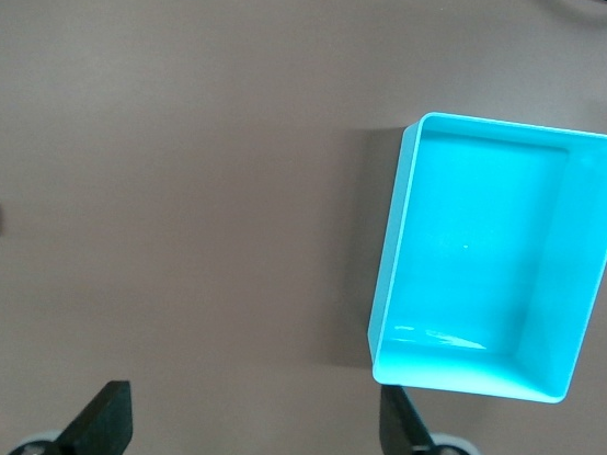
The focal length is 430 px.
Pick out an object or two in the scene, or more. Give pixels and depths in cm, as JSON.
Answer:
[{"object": "bin", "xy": [389, 292], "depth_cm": 49.1}]

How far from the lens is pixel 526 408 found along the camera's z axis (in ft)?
2.104

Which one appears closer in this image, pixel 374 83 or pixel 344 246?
pixel 374 83

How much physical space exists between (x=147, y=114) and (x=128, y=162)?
0.068m

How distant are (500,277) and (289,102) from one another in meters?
0.376

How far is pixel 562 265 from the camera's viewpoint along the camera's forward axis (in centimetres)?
55.8

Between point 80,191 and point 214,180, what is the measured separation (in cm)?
18.3

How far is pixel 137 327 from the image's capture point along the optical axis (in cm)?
60.0

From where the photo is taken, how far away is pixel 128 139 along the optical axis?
1.801ft

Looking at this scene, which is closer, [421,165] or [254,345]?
[421,165]

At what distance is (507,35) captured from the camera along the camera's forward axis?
53.7 centimetres

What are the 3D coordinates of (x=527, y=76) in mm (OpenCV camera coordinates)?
(283, -191, 548)

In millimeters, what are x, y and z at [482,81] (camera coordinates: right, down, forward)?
(227, -185, 547)

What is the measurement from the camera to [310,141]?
0.556m

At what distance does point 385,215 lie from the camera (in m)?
0.578

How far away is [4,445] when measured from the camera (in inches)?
24.96

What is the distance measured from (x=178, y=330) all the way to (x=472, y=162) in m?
0.468

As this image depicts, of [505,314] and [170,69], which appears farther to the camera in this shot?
[505,314]
